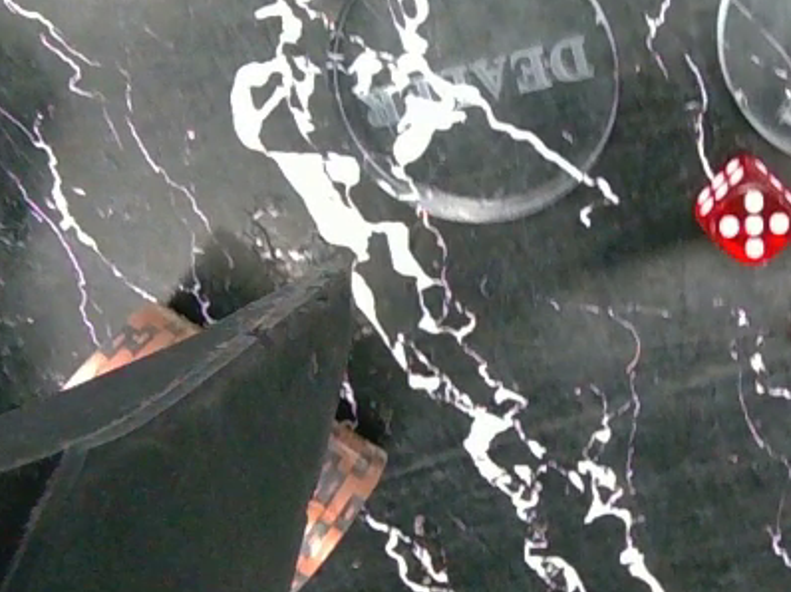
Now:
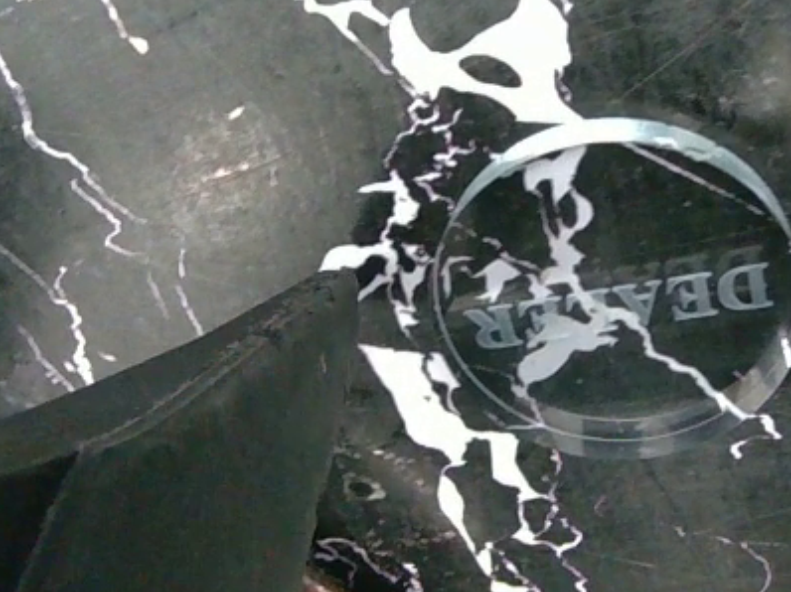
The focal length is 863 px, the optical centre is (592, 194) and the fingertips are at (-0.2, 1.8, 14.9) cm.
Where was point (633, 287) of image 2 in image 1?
[483, 64]
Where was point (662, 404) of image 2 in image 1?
[513, 171]
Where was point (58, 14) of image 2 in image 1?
out of view
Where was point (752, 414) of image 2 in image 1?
[589, 177]
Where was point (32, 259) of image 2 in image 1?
[16, 109]
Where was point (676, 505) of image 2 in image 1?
[547, 278]
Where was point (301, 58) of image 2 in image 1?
out of view
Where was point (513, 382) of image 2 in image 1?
[391, 164]
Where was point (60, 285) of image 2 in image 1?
[38, 129]
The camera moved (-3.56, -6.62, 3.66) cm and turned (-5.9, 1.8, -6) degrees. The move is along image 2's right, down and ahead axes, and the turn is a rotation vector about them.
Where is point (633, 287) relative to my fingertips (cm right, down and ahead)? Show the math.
Match in image 1: (483, 64)
Lens distortion: small
Corrected for the turn = (483, 64) rotated by (5.9, -1.8, 6) degrees = (472, -42)
Parallax in y = -42 - 287 = -329 px
Pixels from centre = -42 - 194 = -236 px
Depth = (focal length * move down - pixels from centre * move ahead) / parallax = (863 * (-6.62) - (-236) * 3.66) / (-329) = (-5713.06 - (-863.76)) / (-329) = -4849.3 / (-329) = 14.7 cm
Right of the camera = (x - centre x) * depth / focal length = (633 - 592) * 14.7 / 863 = 0.7 cm
Down from the camera = (y - centre y) * depth / focal length = (287 - 194) * 14.7 / 863 = 1.6 cm
From the fingertips = (right, down, depth) - fingertips = (0.7, 1.6, 14.7) - (-0.2, 1.8, 14.9) = (0.9, -0.2, -0.2) cm
Would closing now pinch that exact spot? yes
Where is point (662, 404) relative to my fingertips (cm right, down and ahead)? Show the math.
Match in image 1: (513, 171)
Lens distortion: small
Corrected for the turn = (513, 171) rotated by (5.9, -1.8, 6) degrees = (492, 72)
Parallax in y = 72 - 404 = -332 px
Pixels from centre = 72 - 194 = -122 px
Depth = (focal length * move down - pixels from centre * move ahead) / parallax = (863 * (-6.62) - (-122) * 3.66) / (-332) = (-5713.06 - (-446.52)) / (-332) = -5266.54 / (-332) = 15.9 cm
Right of the camera = (x - centre x) * depth / focal length = (662 - 592) * 15.9 / 863 = 1.3 cm
Down from the camera = (y - centre y) * depth / focal length = (404 - 194) * 15.9 / 863 = 3.9 cm
From the fingertips = (right, down, depth) - fingertips = (1.3, 3.9, 15.9) - (-0.2, 1.8, 14.9) = (1.5, 2.1, 1.0) cm
Would closing now pinch that exact spot? no
